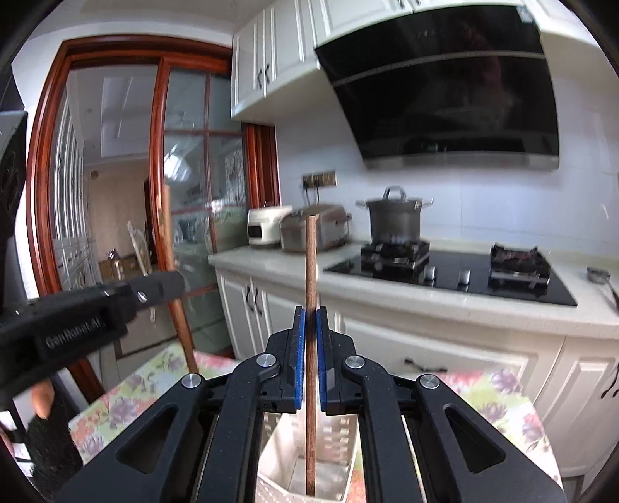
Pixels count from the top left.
How far does point (311, 110) lie from the point of view of this shot? Tell me briefly. Roughly 126 centimeters from the viewpoint.
camera to point (245, 403) distance pls
Tell me briefly. Estimated at 6 centimeters.
If you stretched a string from point (186, 154) straight to point (245, 403), how long would it be? Tell me briefly. I'd say 153 centimeters.
